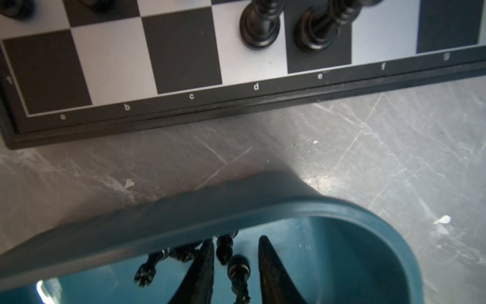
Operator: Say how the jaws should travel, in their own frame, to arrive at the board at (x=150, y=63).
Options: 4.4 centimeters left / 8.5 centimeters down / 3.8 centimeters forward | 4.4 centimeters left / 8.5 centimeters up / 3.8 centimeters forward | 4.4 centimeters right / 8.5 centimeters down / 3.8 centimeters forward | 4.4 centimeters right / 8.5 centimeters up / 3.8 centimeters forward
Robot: 4.4 centimeters left / 8.5 centimeters up / 3.8 centimeters forward
